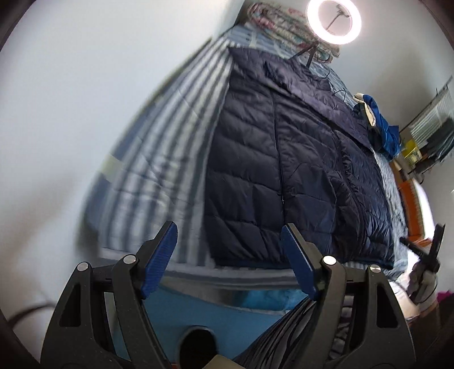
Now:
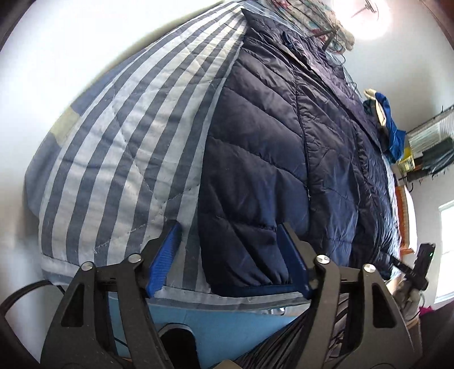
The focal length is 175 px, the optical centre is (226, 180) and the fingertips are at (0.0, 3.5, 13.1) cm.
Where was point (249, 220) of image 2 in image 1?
[235, 217]
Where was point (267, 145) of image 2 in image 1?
[245, 170]
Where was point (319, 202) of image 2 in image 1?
[292, 204]
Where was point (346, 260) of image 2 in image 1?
[325, 246]
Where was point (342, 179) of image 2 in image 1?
[315, 185]
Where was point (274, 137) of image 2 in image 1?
[251, 163]
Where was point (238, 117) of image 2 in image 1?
[224, 154]
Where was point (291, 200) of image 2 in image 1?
[266, 204]
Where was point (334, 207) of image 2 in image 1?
[305, 206]
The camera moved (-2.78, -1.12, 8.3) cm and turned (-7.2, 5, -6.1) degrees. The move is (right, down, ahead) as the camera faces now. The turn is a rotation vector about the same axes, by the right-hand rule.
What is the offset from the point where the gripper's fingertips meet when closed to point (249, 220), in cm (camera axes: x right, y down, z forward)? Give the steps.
Match in image 1: (235, 217)
Lens distortion: small
Without the rotation = (235, 217) rotated by (7.2, -5, 6.1) degrees = (217, 194)
Disparity in x = 217 − 249 = -32 px
Pixels from centre = 217 − 226 = -9 px
Depth = (focal length × move right − pixels from centre × move ahead) / disparity = (175 × (-2.78) − (-9) × 8.3) / (-32) = (-486.5 − (-74.7)) / (-32) = -411.8 / (-32) = 12.9 cm
Right of the camera = (x − centre x) × depth / focal length = (249 − 226) × 12.9 / 175 = 1.7 cm
Down from the camera = (y − centre y) × depth / focal length = (220 − 180) × 12.9 / 175 = 2.9 cm
Offset = (right, down, depth) − fingertips = (1.7, 2.9, 12.9) − (0.0, 3.5, 13.1) = (1.7, -0.6, -0.2) cm
Is that point where the fingertips would close? yes
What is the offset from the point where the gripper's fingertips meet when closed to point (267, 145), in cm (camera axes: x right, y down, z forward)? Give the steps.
Match in image 1: (245, 170)
Lens distortion: small
Without the rotation = (245, 170) rotated by (7.2, -5, 6.1) degrees = (232, 149)
Disparity in x = 232 − 267 = -35 px
Pixels from centre = 232 − 226 = 6 px
Depth = (focal length × move right − pixels from centre × move ahead) / disparity = (175 × (-2.78) − 6 × 8.3) / (-35) = (-486.5 − 49.8) / (-35) = -536.3 / (-35) = 15.3 cm
Right of the camera ≈ 3.7 cm
Down from the camera ≈ -3.2 cm
Offset = (right, down, depth) − fingertips = (3.7, -3.2, 15.3) − (0.0, 3.5, 13.1) = (3.7, -6.7, 2.2) cm
Is that point where the fingertips would close? no
